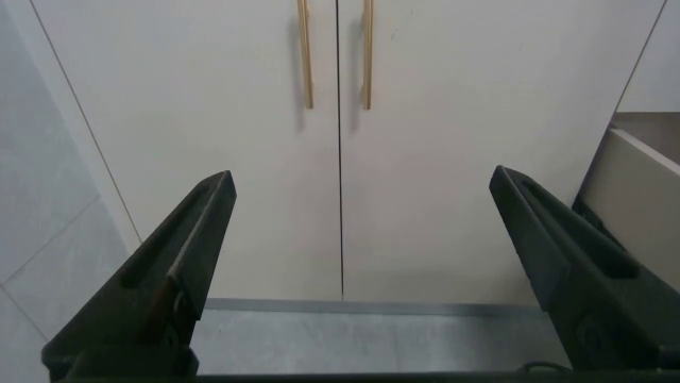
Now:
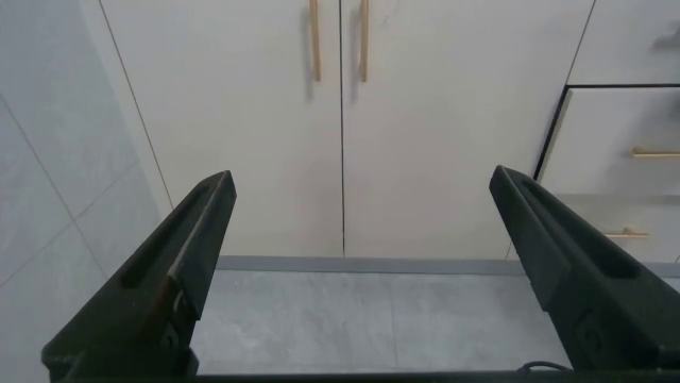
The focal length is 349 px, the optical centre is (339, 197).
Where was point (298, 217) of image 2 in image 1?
[289, 259]
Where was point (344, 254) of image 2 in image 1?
[343, 296]
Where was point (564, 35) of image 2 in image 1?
[620, 53]
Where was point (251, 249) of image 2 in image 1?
[236, 291]
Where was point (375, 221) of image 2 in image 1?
[379, 264]
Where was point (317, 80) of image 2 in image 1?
[309, 106]
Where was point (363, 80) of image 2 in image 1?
[367, 107]
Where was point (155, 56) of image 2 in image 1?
[110, 77]
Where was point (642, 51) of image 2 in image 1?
out of view
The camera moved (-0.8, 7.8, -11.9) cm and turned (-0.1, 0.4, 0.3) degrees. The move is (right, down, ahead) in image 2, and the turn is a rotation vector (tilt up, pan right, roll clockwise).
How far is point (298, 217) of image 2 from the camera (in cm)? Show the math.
Match in image 1: (289, 259)
Lens distortion: small
Without the rotation = (289, 259) rotated by (0.1, -0.4, -0.3) degrees = (287, 259)
Shift in y = 259 - 217 = 42 px
Pixels from centre = 259 - 197 = 62 px
Depth = (focal length * move down - pixels from centre * move ahead) / shift = (349 * 7.8 - 62 * (-11.9)) / 42 = (2722.2 - (-737.8)) / 42 = 3460 / 42 = 82.4 cm
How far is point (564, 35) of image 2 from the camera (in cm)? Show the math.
Match in image 1: (620, 53)
Lens distortion: small
Without the rotation = (620, 53) rotated by (0.1, -0.4, -0.3) degrees = (615, 52)
Shift in x = 615 - 564 = 51 px
Pixels from centre = 615 - 339 = 276 px
Depth = (focal length * move right - pixels from centre * move ahead) / shift = (349 * (-0.8) - 276 * (-11.9)) / 51 = (-279.2 - (-3284.4)) / 51 = 3005.2 / 51 = 58.9 cm
